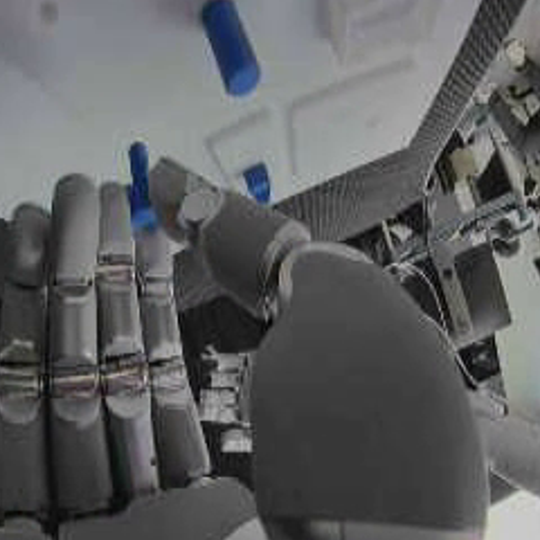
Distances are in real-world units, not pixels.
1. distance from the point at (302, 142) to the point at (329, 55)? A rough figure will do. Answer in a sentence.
Between the point at (302, 142) and the point at (329, 55), the distance is 9cm.
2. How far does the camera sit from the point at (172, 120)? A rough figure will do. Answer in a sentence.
The z-distance from the camera to the point at (172, 120) is 19cm.
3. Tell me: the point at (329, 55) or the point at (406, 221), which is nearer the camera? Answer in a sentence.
Of the point at (329, 55) and the point at (406, 221), the shallower in depth is the point at (329, 55).
